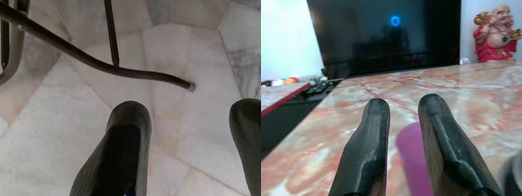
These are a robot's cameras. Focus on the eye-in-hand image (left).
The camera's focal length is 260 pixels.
the floor at (187, 43) distance to camera: 76.3 centimetres
nearer to lens (the spot at pixel (218, 92) / the spot at pixel (62, 43)): the spot at pixel (62, 43)
the spot at pixel (260, 76) depth value: 71.3 centimetres
depth diff the spot at pixel (79, 4) - the spot at pixel (120, 93): 11.0 centimetres
the spot at pixel (147, 126) distance from viewpoint: 9.0 centimetres
camera-to-spot at pixel (164, 168) distance: 64.6 centimetres
3D dist the spot at pixel (120, 93) to the floor at (187, 43): 25.3 centimetres
